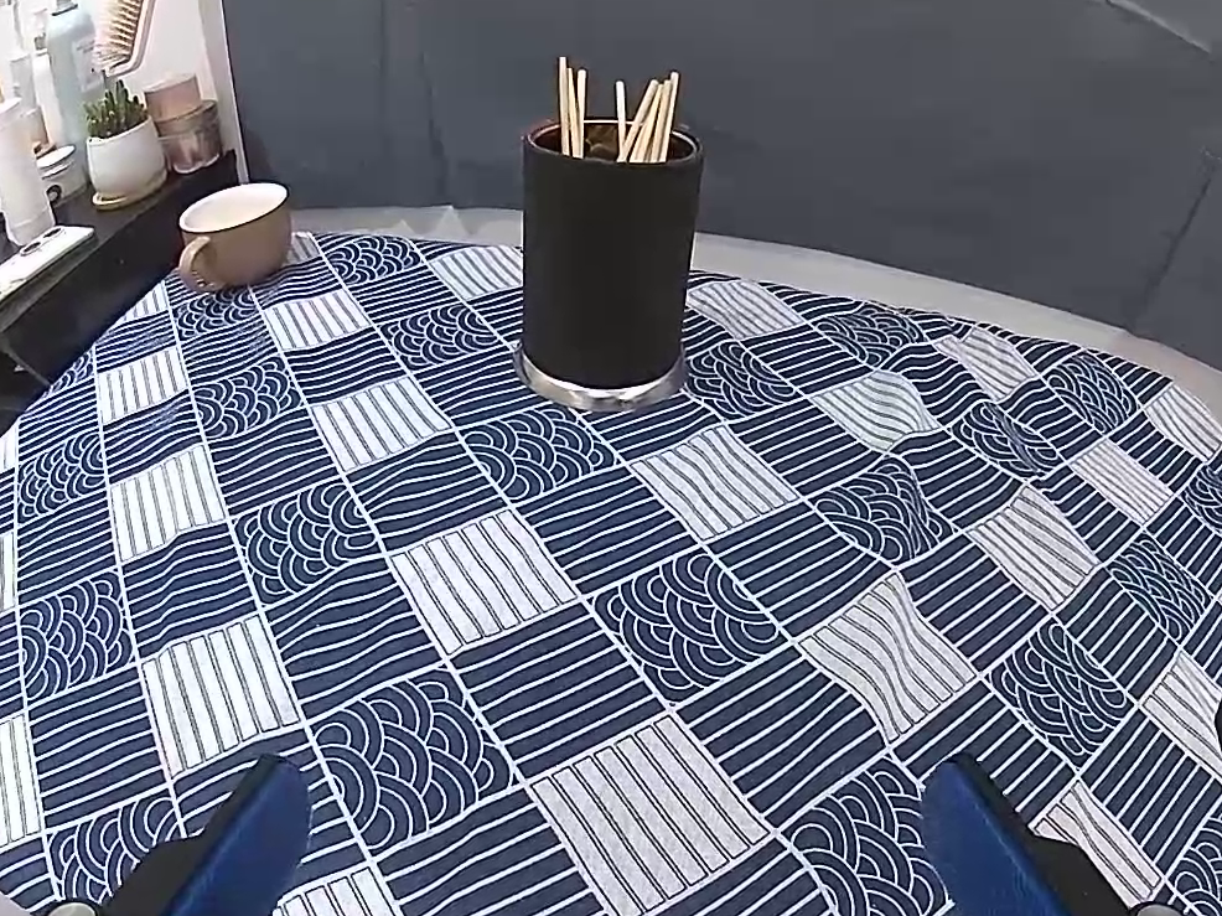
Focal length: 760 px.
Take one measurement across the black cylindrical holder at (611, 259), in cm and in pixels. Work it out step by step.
Actual size ≈ 10.1 cm
Opposite edges: (524, 262), (688, 275)
Apparent size = √((688 − 524)² + (275 − 262)²) = 165 px
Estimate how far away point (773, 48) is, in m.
0.514
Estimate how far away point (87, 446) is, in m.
0.441
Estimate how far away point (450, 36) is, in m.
0.551
